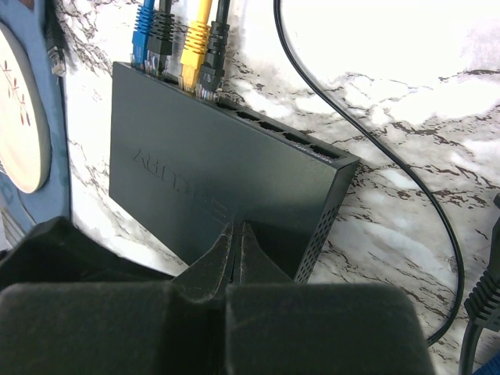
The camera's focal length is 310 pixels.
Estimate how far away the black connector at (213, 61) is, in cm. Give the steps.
Real size ≈ 3.6 cm
Endpoints: (207, 98), (221, 23)
Size in pixels = sqrt((221 - 207)^2 + (98 - 23)^2) = 76 px
Depth = focal length * real size / size in pixels = 310 * 3.6 / 76 = 14.7 cm
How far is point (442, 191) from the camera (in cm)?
11.7
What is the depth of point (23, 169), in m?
0.398
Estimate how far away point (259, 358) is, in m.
0.029
